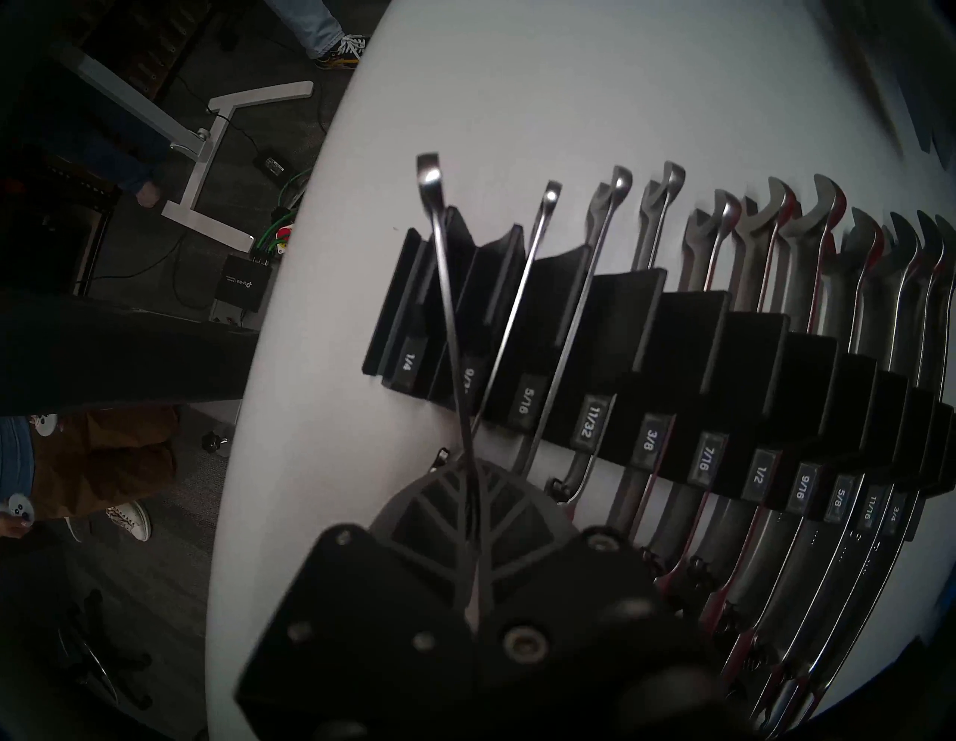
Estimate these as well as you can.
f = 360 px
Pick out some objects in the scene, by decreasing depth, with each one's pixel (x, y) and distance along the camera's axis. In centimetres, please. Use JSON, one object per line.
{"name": "black and white sneaker", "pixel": [132, 517], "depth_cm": 109.9}
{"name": "black power adapter", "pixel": [278, 169], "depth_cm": 107.8}
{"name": "black and white sneaker", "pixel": [347, 54], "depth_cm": 104.0}
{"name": "black power adapter", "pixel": [242, 284], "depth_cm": 71.0}
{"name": "black plastic wrench holder", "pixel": [407, 344], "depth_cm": 11.6}
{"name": "black plastic wrench holder", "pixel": [489, 291], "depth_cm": 11.3}
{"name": "black plastic wrench holder", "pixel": [553, 287], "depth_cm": 11.1}
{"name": "black plastic wrench holder", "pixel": [745, 542], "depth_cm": 10.7}
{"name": "black plastic wrench holder", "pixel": [611, 344], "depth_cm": 10.4}
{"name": "black plastic wrench holder", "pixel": [685, 340], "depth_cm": 10.0}
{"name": "black plastic wrench holder", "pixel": [742, 390], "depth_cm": 9.6}
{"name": "black plastic wrench holder", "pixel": [796, 394], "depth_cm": 9.4}

